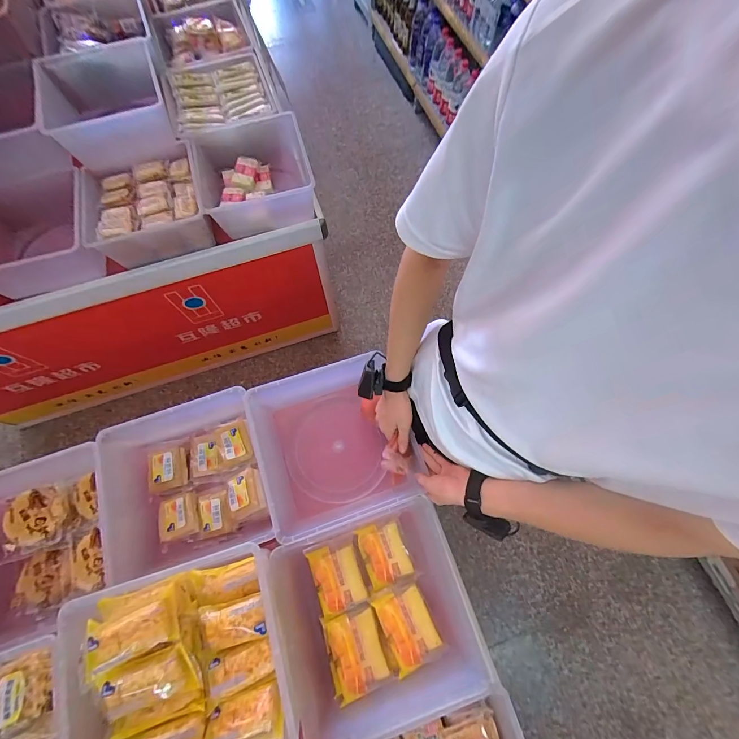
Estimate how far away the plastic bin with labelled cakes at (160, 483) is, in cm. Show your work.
Edge pixels: (98, 506), (257, 461)
Actual span: about 33.2 cm
Span in pixels = sqrt((257 - 98)^2 + (506 - 461)^2) = 165 px
Focal length: about 340 px
Depth = focal length * actual span / span in pixels = 340 * 33.2 / 165 = 68.4 cm
